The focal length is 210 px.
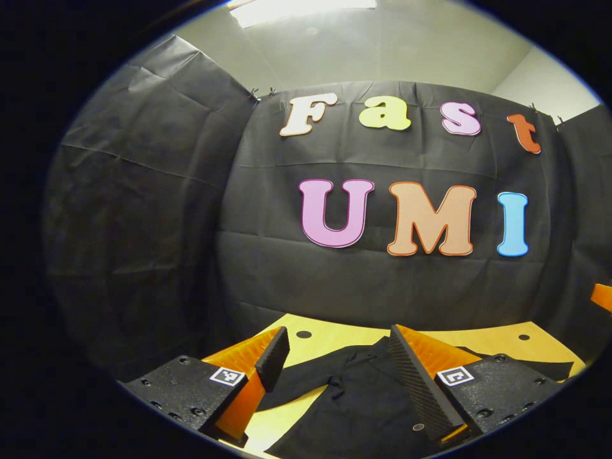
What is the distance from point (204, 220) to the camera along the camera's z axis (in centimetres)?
83.1

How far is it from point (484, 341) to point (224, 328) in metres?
1.15

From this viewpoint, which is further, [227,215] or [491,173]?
[227,215]

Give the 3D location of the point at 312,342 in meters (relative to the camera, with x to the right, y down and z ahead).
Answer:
(0.005, 0.406, 0.552)

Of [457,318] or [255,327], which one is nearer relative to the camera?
[457,318]

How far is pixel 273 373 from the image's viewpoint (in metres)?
0.09

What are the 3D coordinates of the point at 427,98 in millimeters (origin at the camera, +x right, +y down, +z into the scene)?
(529, -719, 627)

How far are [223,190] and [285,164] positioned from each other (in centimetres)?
34.2

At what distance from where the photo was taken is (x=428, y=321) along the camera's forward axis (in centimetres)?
58.4

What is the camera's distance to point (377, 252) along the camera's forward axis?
0.68 meters

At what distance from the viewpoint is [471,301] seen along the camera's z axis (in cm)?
50.9

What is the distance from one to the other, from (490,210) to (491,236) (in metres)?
0.11

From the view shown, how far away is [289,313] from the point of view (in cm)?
80.7

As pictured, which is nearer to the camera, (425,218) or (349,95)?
(425,218)

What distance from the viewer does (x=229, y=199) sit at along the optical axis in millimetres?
942

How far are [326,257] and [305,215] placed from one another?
0.21m

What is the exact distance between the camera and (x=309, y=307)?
0.78m
